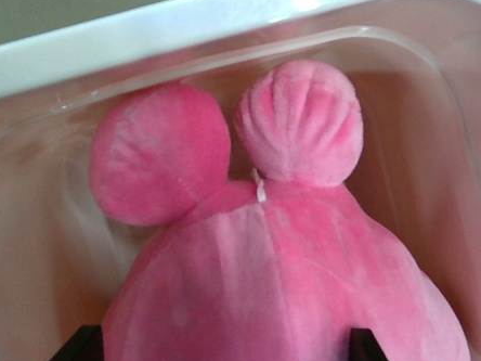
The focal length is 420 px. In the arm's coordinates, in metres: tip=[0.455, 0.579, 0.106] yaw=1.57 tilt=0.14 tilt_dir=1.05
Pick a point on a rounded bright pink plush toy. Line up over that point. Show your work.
Rounded bright pink plush toy: pixel (235, 309)
Spot straight below the gripper: (230, 338)
Error right in the image: about 0.001 m
Error up in the image: about 0.021 m
Image right, in the arm's axes = (cos(yaw), sin(yaw)) = (cos(1.57), sin(1.57)) = (0.001, 1.000)
Image up, in the arm's axes = (-sin(yaw), cos(yaw)) = (-1.000, 0.001)
Move = error right * image right + error up * image up = 0.001 * (0.001, 1.000) + 0.021 * (-1.000, 0.001) = (-0.021, 0.001) m
New position = tip + move = (0.455, 0.579) + (-0.021, 0.001) = (0.434, 0.580) m
Length of the move = sqrt((-0.021)^2 + 0.001^2) = 0.021 m
Lined up before the move (within 0.02 m)? 0.021 >= 0.02, so no
